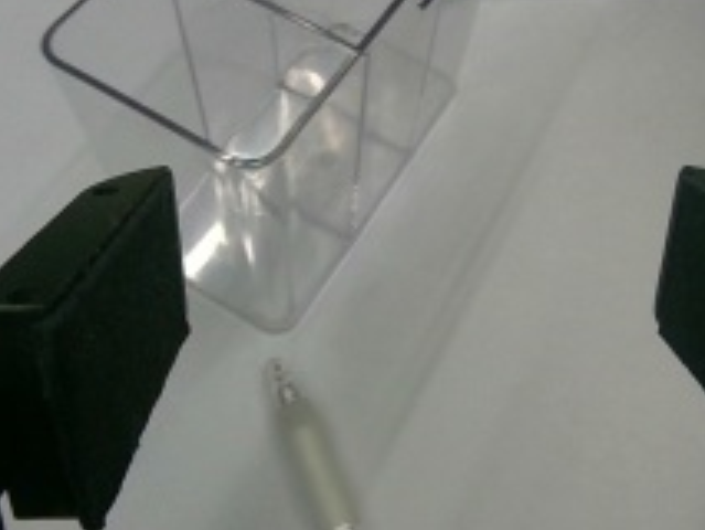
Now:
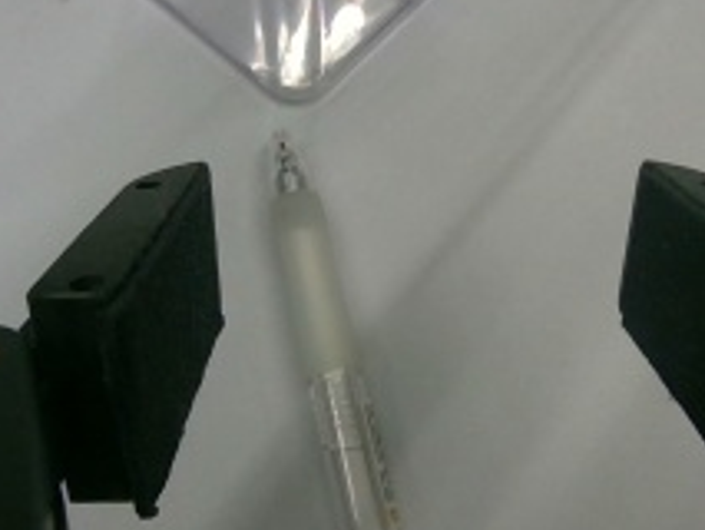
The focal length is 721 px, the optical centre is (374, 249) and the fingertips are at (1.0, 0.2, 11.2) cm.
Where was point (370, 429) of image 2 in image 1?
out of view
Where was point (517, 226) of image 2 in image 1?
[451, 393]
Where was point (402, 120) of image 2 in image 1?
[357, 331]
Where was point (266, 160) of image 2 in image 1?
[267, 379]
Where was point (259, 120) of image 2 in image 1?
[257, 349]
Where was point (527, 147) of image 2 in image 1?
[448, 333]
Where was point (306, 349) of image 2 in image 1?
[318, 514]
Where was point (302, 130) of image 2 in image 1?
[288, 352]
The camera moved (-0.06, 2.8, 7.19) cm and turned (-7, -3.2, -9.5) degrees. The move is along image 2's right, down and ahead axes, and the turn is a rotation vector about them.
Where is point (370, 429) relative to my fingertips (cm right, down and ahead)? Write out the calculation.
Match in image 1: out of view, so can't triangulate
Depth by eye ≈ 14.5 cm
Right of the camera = (x - centre x) * depth / focal length = (370 - 374) * 14.5 / 721 = -0.1 cm
Down from the camera = (y - centre y) * depth / focal length = (429 - 249) * 14.5 / 721 = 3.6 cm
From the fingertips = (right, down, depth) - fingertips = (-0.1, 3.6, 14.5) - (1.0, 0.2, 11.2) = (-1.1, 3.4, 3.3) cm
Between the fingers? no
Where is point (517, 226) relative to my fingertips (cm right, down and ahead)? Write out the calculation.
Match in image 1: (451, 393)
Lens distortion: small
With the camera's turn undone = (451, 393) rotated by (7, 3.2, 9.5) degrees = (473, 318)
Parallax in y = 318 - 226 = 92 px
Pixels from centre = 318 - 249 = 69 px
Depth = (focal length * move down - pixels from centre * move ahead) / parallax = (721 * 2.8 - 69 * 7.19) / 92 = (2018.8 - 496.11) / 92 = 1522.69 / 92 = 16.6 cm
Right of the camera = (x - centre x) * depth / focal length = (517 - 374) * 16.6 / 721 = 3.3 cm
Down from the camera = (y - centre y) * depth / focal length = (226 - 249) * 16.6 / 721 = -0.5 cm
From the fingertips = (right, down, depth) - fingertips = (3.3, -0.5, 16.6) - (1.0, 0.2, 11.2) = (2.3, -0.7, 5.4) cm
Between the fingers? no
